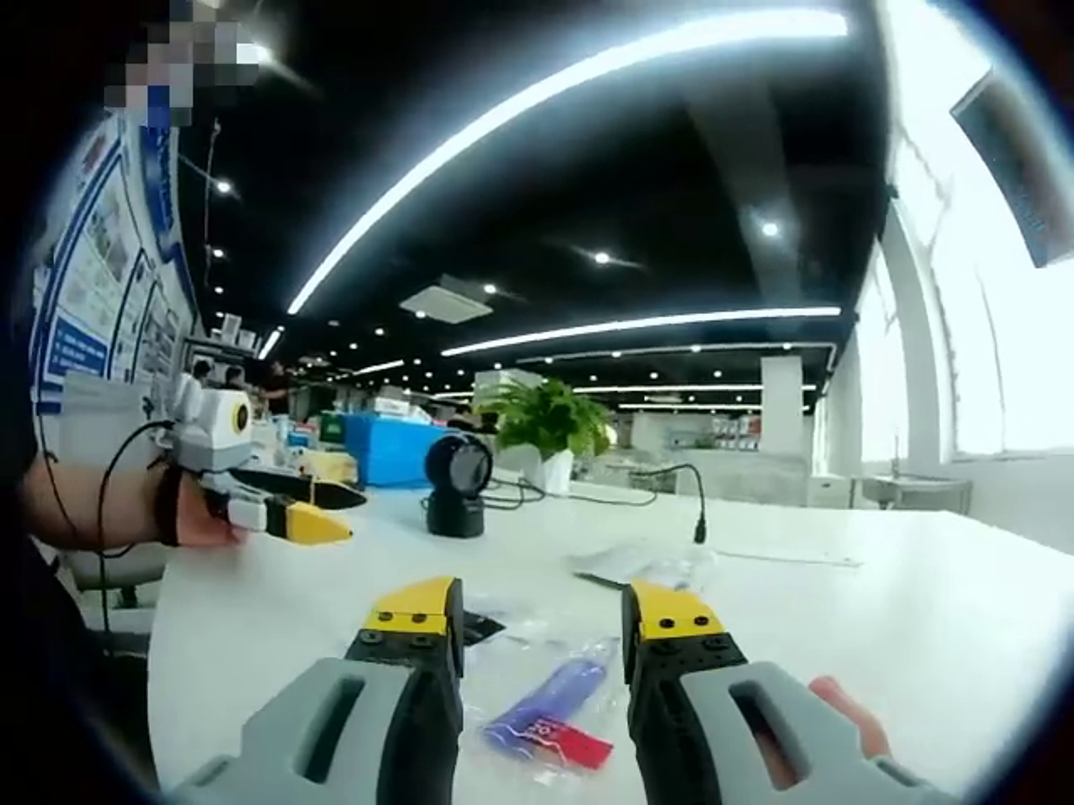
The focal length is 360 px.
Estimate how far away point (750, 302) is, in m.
3.519
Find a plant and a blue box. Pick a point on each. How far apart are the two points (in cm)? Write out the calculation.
Plant: at (549, 418), depth ≈ 92.3 cm
Blue box: at (390, 448), depth ≈ 69.3 cm
Gap across the image ≈ 33.9 cm
Depth gap = 92.3 - 69.3 = 23.0 cm
Straight-line distance = √(gap across the image² + depth gap²) = √(33.9² + 23.0²) = 41.0 cm
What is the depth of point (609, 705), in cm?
13.7
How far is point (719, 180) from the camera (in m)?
2.032
